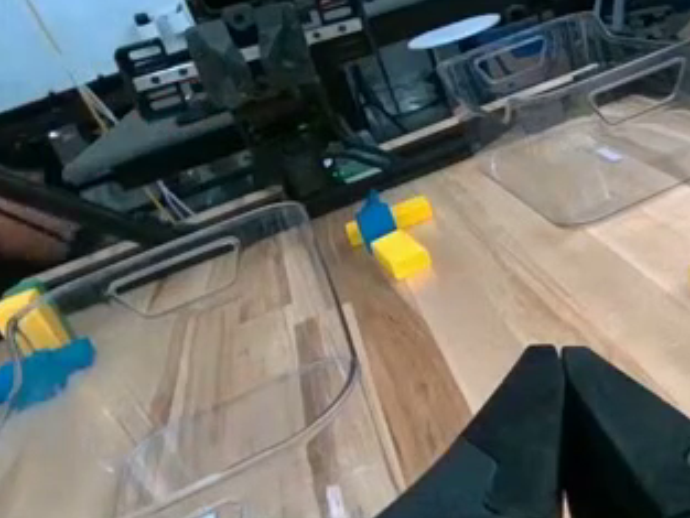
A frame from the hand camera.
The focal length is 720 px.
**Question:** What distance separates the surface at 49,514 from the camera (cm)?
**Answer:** Close to 45.6 cm.

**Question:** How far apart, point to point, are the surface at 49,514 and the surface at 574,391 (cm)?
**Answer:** Around 43.7 cm, point to point.

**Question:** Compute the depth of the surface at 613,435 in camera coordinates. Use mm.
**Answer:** Maybe 71 mm.

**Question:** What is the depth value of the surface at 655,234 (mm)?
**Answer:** Maybe 462 mm.

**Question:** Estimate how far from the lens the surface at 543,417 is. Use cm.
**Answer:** I'd estimate 7.7 cm.

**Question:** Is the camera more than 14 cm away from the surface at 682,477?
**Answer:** No.

